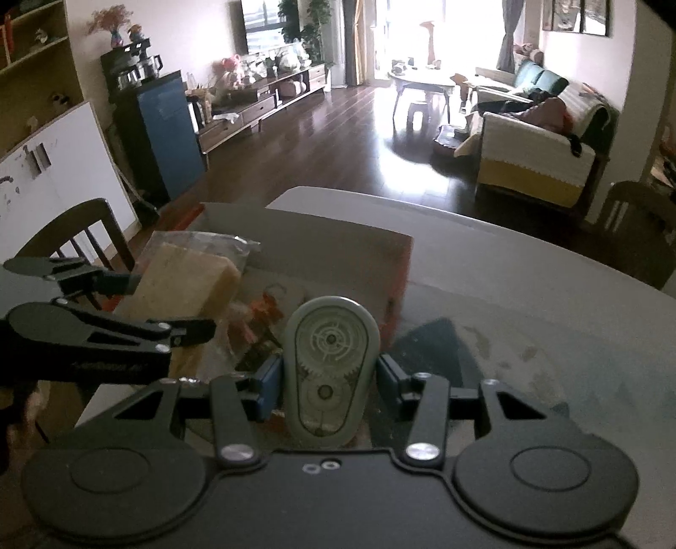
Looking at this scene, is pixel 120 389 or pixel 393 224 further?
pixel 393 224

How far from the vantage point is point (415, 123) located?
282.1 cm

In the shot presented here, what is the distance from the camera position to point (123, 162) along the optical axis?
1.82 metres

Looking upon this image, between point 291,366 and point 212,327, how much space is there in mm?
91

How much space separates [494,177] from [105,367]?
6.382 feet

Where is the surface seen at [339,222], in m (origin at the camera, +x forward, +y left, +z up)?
(0.336, -0.008, 0.074)

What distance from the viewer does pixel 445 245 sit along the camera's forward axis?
0.46 metres

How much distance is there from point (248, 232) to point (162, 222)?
5.953ft

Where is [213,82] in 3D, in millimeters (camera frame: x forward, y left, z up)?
(2309, 1104, 1931)

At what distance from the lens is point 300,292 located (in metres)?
0.41

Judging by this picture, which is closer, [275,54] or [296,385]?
[296,385]

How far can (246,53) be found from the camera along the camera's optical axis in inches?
98.38

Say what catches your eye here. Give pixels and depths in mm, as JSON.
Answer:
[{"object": "box", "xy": [330, 237], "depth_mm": 355}, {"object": "grey-green gear toy", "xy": [330, 368], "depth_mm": 130}, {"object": "grey counter", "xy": [528, 296], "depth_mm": 388}]

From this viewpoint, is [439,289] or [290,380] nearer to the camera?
[290,380]

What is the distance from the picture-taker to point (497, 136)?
1.41 m

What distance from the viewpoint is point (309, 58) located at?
3260 millimetres

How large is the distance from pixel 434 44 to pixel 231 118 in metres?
3.04

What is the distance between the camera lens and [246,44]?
2.42 metres
